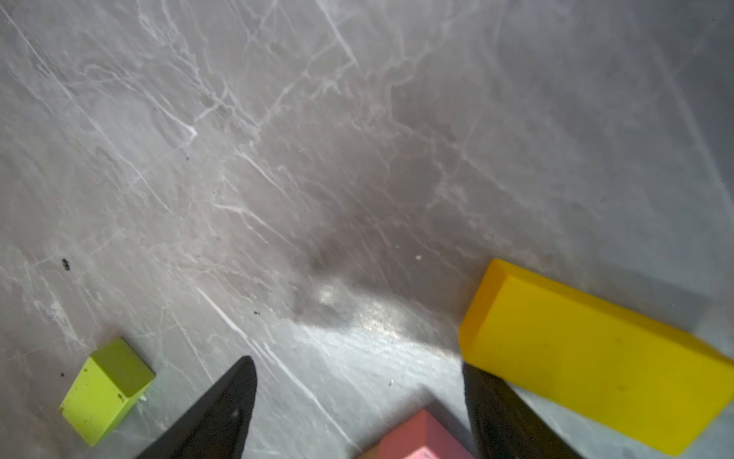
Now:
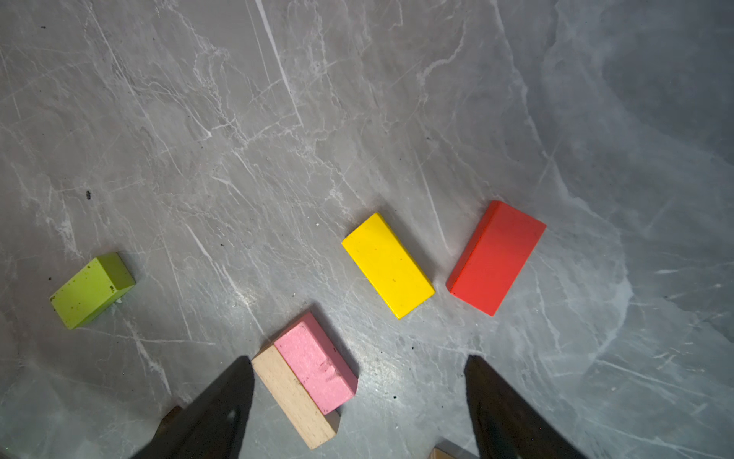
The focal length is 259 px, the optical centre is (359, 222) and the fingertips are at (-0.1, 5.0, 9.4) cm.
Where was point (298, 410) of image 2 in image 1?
out of view
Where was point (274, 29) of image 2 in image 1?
out of view
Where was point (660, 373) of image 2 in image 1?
out of view
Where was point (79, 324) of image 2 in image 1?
[100, 439]
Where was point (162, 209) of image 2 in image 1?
[158, 269]
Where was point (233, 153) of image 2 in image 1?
[239, 156]
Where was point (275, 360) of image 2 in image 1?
out of view
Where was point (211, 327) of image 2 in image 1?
[269, 431]
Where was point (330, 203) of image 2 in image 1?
[440, 212]
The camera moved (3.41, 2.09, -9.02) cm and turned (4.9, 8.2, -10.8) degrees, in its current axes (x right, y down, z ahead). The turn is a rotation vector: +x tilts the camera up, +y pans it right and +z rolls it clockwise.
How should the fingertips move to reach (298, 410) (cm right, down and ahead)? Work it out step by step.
In image 1: out of view, so can't triangulate
Estimated depth ≈ 18.6 cm
Right of the camera ≈ -4.4 cm
Down from the camera ≈ 12.7 cm
From the fingertips = (right, down, depth) - fingertips = (-4.4, 12.7, 18.6) - (-0.1, 5.0, 9.4) = (-4.3, 7.7, 9.2) cm
Would closing now pinch that exact spot? no
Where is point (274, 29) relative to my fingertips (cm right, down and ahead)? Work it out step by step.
In image 1: out of view, so can't triangulate
Estimated depth ≈ 17.4 cm
Right of the camera ≈ -5.7 cm
Down from the camera ≈ -12.2 cm
From the fingertips = (right, down, depth) - fingertips = (-5.7, -12.2, 17.4) - (-0.1, 5.0, 9.4) = (-5.6, -17.2, 8.0) cm
Would closing now pinch that exact spot? no
